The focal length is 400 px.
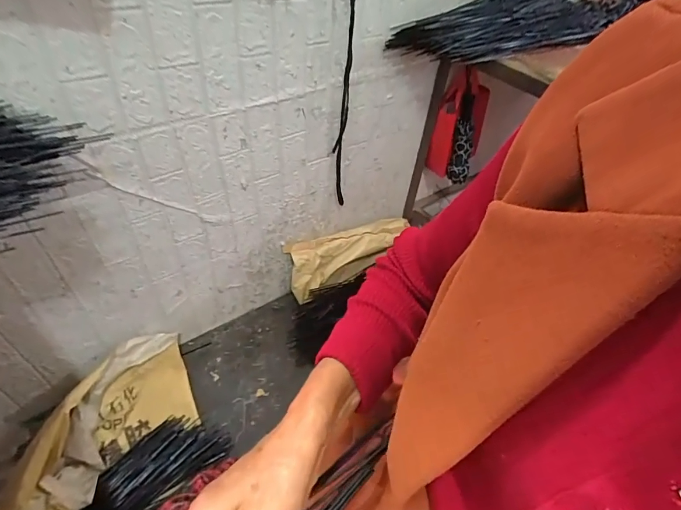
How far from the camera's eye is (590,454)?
167 millimetres

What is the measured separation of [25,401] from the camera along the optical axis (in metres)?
1.033

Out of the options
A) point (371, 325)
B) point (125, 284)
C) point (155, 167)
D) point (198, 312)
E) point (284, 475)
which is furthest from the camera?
point (198, 312)

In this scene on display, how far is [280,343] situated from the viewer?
1286 millimetres

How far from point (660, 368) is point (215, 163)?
900 millimetres

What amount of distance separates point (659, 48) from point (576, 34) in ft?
3.516

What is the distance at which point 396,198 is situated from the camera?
139.7 cm

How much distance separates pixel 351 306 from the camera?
373 mm

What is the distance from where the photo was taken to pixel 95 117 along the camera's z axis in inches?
28.38

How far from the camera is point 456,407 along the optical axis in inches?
7.75

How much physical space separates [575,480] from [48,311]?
1.055 meters

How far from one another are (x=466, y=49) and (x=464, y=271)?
85.3 cm

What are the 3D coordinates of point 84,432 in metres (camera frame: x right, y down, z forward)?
(-0.599, 0.416, 0.936)

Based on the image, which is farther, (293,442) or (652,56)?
(293,442)

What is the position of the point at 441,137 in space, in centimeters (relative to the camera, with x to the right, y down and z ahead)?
(31.5, -36.7, 124.6)

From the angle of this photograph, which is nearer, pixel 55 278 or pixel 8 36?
pixel 8 36

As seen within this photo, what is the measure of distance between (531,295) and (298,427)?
18.8 cm

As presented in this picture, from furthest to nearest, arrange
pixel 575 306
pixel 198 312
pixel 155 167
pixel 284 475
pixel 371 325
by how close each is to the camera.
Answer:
pixel 198 312, pixel 155 167, pixel 371 325, pixel 284 475, pixel 575 306

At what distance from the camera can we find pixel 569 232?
158mm

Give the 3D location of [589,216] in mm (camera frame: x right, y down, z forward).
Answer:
(95, -15, 153)

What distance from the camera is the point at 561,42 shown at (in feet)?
3.236

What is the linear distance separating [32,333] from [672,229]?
1.145 meters

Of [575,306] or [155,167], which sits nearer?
[575,306]
